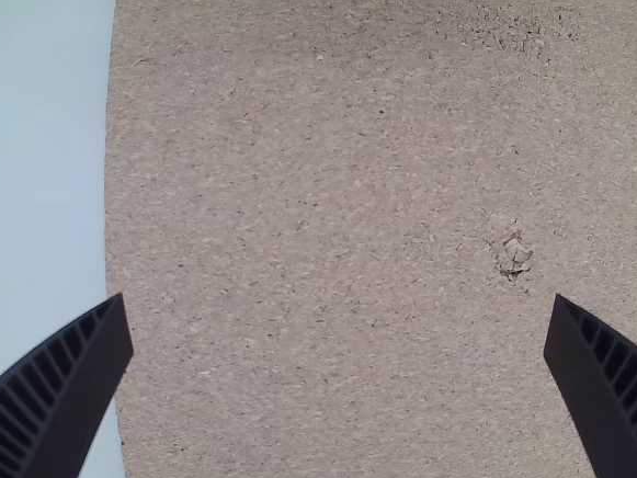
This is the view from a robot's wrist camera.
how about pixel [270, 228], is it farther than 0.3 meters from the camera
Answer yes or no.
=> No.
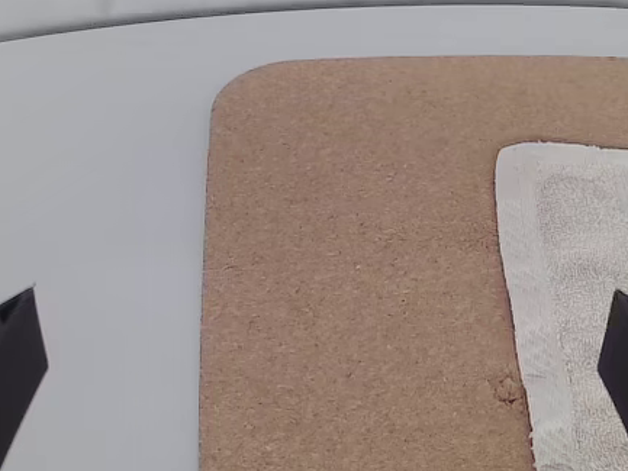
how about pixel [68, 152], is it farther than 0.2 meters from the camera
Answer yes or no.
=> Yes.
